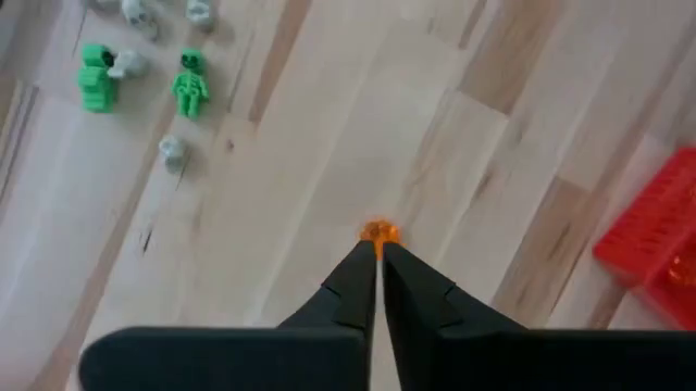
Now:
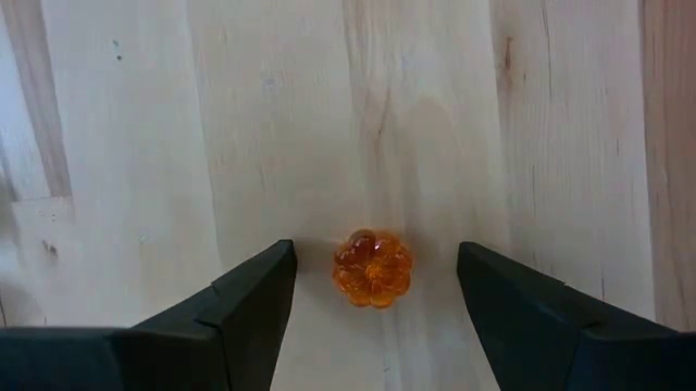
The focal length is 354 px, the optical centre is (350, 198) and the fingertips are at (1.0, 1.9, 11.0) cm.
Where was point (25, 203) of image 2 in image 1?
[232, 117]
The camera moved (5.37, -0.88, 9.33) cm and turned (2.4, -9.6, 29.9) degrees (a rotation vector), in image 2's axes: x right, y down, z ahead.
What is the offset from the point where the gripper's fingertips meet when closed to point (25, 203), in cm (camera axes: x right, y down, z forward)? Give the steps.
Match in image 1: (232, 117)
Lens distortion: small
Corrected for the turn = (232, 117) rotated by (-2.4, 9.6, -29.9) degrees = (274, 186)
Parallax in x = 274 - 25 = 249 px
Pixels from centre = 274 - 350 = -76 px
Depth = (focal length * move right - pixels from centre * move ahead) / parallax = (354 * 5.37 - (-76) * 9.33) / 249 = (1900.98 - (-709.08)) / 249 = 2610.06 / 249 = 10.5 cm
Right of the camera ~ -9.8 cm
Down from the camera ~ 0.2 cm
From the fingertips = (right, down, depth) - fingertips = (-9.8, 0.2, 10.5) - (1.0, 1.9, 11.0) = (-10.8, -1.7, -0.5) cm
Would the fingertips close on that exact spot? no
